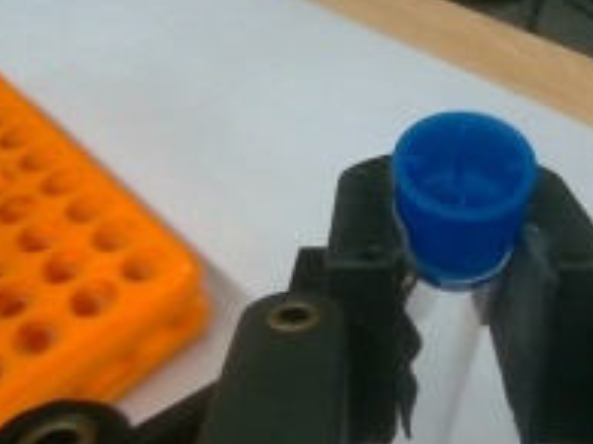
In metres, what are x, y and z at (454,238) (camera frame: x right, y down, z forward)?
(0.019, 0.002, 0.079)

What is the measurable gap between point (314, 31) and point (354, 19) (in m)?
0.061

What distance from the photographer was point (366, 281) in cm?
7.4

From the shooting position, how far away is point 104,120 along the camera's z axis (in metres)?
0.421

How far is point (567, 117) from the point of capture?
0.384m

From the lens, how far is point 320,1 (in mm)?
539

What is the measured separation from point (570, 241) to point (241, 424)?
44 mm

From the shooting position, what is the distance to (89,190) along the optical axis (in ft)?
0.999

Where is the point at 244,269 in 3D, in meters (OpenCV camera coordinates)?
(-0.024, 0.022, 0.330)

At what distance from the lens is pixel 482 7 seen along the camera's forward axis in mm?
1626

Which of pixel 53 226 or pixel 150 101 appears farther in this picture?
pixel 150 101

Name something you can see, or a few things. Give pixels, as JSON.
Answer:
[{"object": "tube", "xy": [460, 214]}]

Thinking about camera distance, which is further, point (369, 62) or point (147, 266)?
point (369, 62)

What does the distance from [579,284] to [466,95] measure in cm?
35.3

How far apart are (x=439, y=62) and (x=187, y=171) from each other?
18.3 centimetres

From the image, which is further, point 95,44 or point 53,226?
point 95,44

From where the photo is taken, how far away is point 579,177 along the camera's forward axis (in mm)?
349

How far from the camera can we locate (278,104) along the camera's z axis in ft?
1.363
